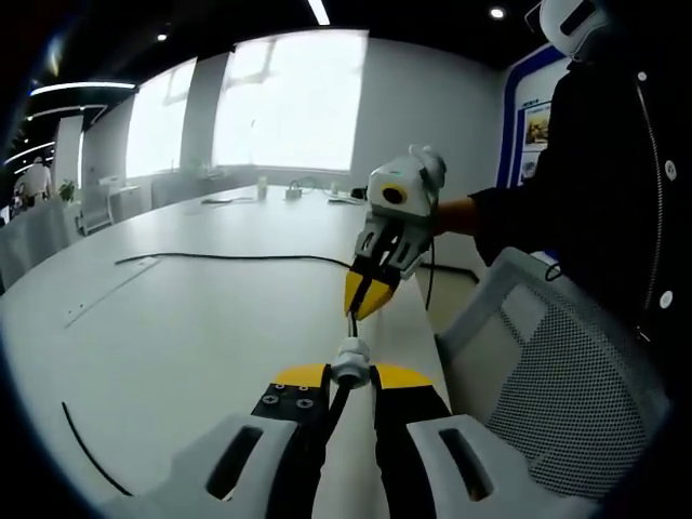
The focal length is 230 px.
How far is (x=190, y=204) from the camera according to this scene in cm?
98.6

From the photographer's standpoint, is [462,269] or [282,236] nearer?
[282,236]

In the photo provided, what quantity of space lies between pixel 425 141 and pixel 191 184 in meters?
2.774

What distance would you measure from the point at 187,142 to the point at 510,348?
3616 millimetres

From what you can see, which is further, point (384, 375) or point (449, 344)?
point (449, 344)

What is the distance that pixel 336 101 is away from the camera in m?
1.966

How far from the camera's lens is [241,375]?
20.7 cm

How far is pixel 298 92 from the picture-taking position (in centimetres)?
196.1

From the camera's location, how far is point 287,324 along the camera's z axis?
300mm

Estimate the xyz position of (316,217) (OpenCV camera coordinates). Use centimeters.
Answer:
(-13.2, -17.4, 89.1)

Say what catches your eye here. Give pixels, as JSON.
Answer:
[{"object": "mesh chair", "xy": [562, 377]}, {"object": "person", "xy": [617, 163]}]

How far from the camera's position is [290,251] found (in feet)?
1.779

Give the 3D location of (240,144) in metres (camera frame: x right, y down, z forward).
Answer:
(-1.313, -1.415, 2.270)

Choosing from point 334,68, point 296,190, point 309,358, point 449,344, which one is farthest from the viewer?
point 334,68

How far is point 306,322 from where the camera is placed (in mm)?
312

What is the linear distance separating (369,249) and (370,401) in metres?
0.172

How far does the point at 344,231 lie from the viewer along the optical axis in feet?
2.456

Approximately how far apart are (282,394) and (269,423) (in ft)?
0.074
